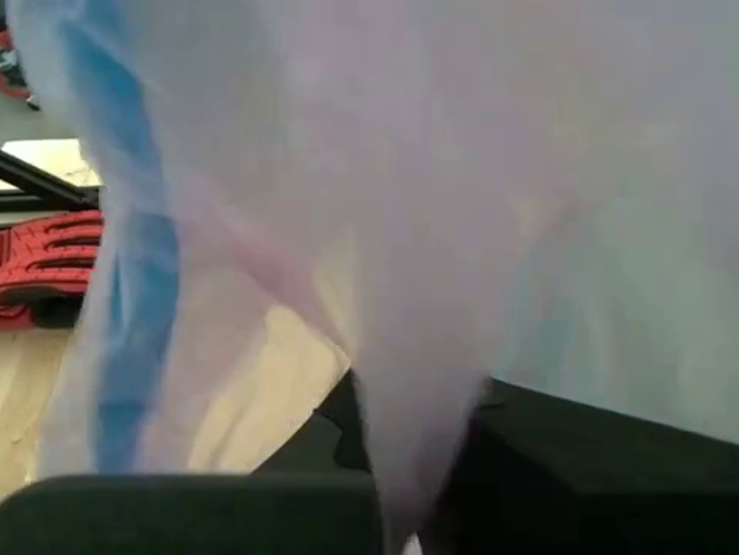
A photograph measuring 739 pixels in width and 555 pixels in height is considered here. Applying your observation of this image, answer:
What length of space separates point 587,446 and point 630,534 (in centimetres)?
1.7

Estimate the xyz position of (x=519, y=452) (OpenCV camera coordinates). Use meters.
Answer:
(0.016, 0.019, 0.054)

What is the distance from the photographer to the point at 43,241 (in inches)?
18.58

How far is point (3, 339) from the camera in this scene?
1.569ft

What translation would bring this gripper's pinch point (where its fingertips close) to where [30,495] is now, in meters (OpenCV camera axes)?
(-0.028, -0.003, -0.075)

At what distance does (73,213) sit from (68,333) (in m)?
0.125

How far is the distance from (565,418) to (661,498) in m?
0.029

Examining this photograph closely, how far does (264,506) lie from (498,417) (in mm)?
40

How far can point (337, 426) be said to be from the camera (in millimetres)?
70

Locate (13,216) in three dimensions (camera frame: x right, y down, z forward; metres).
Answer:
(-0.432, -0.074, 0.569)

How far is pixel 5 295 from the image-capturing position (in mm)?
429

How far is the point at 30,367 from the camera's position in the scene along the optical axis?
0.462 meters

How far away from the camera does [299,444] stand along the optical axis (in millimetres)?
66

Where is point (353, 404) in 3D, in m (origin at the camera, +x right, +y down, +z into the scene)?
(-0.003, 0.020, 0.078)

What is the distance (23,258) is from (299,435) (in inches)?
19.96

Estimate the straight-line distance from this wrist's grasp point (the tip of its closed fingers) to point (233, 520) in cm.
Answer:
7.5

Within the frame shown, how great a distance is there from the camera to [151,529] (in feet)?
0.116

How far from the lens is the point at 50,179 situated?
485 millimetres

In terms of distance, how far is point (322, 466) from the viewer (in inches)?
2.37

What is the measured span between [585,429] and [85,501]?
53 millimetres
